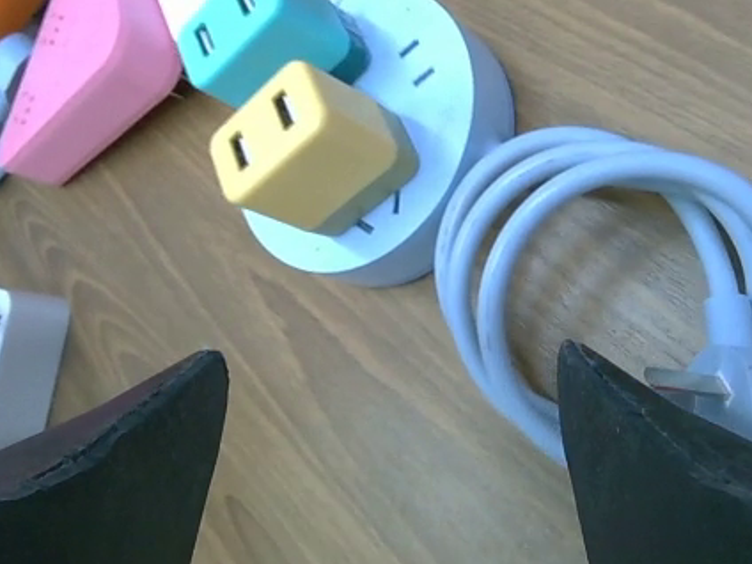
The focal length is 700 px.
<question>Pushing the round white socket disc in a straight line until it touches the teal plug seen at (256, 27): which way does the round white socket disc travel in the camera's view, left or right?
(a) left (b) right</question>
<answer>(a) left</answer>
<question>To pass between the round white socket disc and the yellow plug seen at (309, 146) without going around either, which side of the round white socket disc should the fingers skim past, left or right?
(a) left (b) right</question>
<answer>(a) left</answer>
